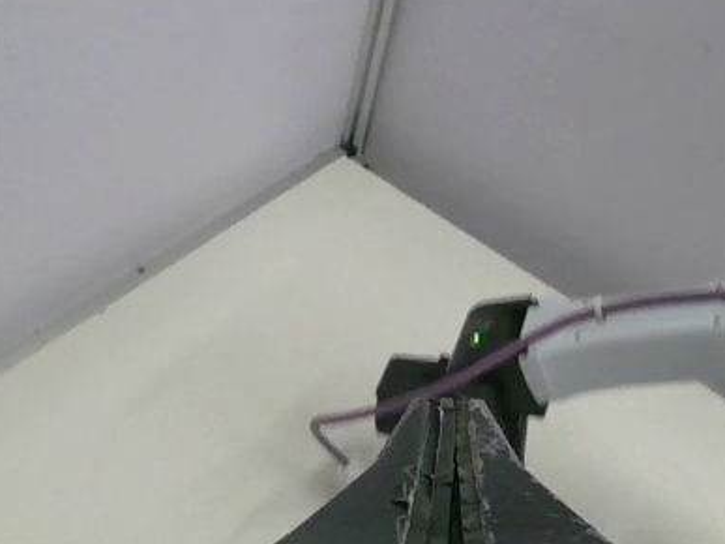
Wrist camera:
is the surface at 463,379 behind the surface at 343,524 depth-wise Yes
Tell me which of the surface at 390,27 and the surface at 92,396 is more distant from the lens. Reply in plain English. In this photo, of the surface at 390,27 and the surface at 92,396, the more distant one is the surface at 390,27.
How far off is the surface at 343,524 from the surface at 171,136? Reply in plain English. The straight-line distance between the surface at 171,136 and the surface at 343,524 is 76.6 cm.
In terms of distance to the camera, which is greater: the surface at 503,481 or the surface at 609,220? Reply in plain English. Comparing the surface at 609,220 and the surface at 503,481, the more distant object is the surface at 609,220.
I want to know how far the surface at 171,136 is from the camera. Reply in plain English. The distance from the camera to the surface at 171,136 is 81.5 cm.
I want to know how far the surface at 463,379 is from the surface at 92,396. Reply in plain English. The real-world distance between the surface at 463,379 and the surface at 92,396 is approximately 38.7 cm.
